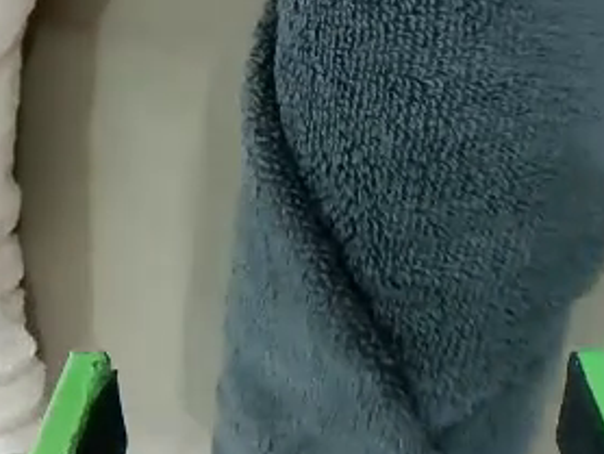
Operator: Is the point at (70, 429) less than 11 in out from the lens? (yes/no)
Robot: yes
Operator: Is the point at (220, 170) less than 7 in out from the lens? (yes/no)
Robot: no
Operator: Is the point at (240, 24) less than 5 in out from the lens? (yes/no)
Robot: no
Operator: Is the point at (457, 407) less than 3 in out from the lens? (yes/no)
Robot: no
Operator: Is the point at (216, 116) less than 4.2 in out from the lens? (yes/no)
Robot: no
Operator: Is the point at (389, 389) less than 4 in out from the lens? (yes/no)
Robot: no
